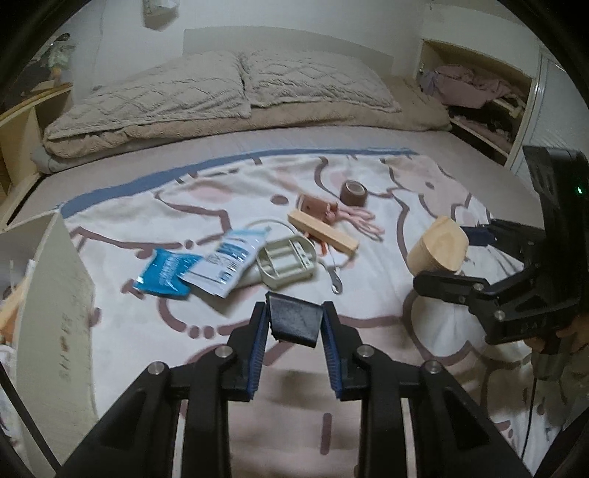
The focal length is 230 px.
Input: am i right that the tape roll at pixel 353,193 is further from camera than the small dark blue block at pixel 295,318
Answer in JSON.
Output: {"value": true}
Input: Please compare the wooden stick at pixel 324,235 and pixel 161,393 and say which is nearer to the camera. Answer in JSON.
Output: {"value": "pixel 161,393"}
Input: Can you estimate how far the tape roll at pixel 353,193 is from the small dark blue block at pixel 295,318 in cm? No need to be exact. Answer in JSON.
Output: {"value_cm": 27}
